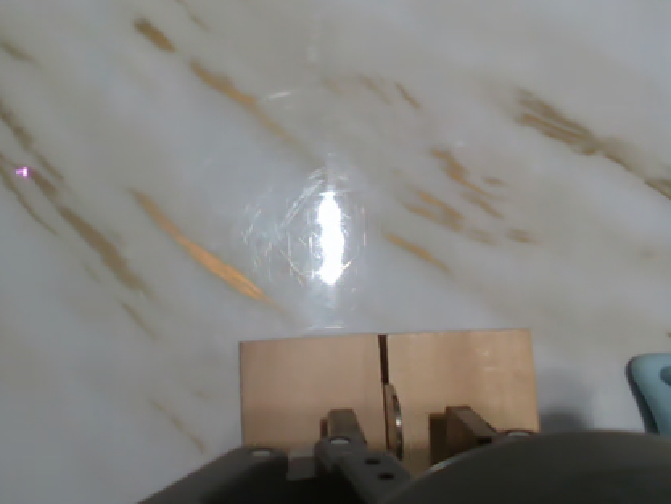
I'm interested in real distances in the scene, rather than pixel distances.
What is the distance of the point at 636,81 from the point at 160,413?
0.233 meters

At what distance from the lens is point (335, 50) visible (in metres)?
0.302

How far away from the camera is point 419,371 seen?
239mm

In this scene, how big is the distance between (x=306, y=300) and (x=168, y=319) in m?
0.055

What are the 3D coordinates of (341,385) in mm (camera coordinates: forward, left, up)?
(235, -2, -43)

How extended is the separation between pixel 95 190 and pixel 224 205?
0.052m

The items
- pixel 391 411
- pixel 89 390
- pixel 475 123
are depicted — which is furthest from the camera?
pixel 475 123

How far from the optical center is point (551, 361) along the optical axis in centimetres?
29.0

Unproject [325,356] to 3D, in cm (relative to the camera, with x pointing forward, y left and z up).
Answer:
(23.7, 0.3, -3.4)

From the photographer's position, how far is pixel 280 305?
0.286 meters

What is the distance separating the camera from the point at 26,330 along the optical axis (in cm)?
27.7

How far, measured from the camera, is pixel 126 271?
0.929ft

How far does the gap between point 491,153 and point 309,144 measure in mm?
73

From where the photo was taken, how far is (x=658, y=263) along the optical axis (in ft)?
0.980

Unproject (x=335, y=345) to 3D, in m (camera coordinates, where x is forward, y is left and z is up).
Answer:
(0.237, 0.000, -0.030)

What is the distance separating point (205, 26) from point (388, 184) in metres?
0.100

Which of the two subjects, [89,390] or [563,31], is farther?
[563,31]

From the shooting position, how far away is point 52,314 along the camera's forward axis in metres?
0.279

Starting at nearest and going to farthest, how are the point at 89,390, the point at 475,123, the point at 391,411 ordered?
1. the point at 391,411
2. the point at 89,390
3. the point at 475,123

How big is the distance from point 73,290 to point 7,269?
0.091ft

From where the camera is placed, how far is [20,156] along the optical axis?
287mm

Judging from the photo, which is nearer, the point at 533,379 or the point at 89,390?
the point at 533,379

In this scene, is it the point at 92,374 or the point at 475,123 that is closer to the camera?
the point at 92,374
